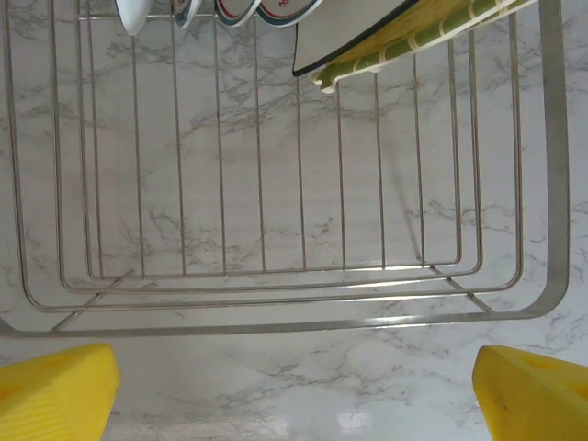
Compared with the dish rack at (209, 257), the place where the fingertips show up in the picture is lower.
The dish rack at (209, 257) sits 21 cm from the gripper's fingertips.
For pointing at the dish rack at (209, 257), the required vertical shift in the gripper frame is down.
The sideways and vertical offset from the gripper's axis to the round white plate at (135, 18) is 9 cm left and 9 cm up.
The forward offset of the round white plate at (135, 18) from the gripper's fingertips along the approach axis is 15 cm.
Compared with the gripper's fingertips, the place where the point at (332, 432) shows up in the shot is lower.
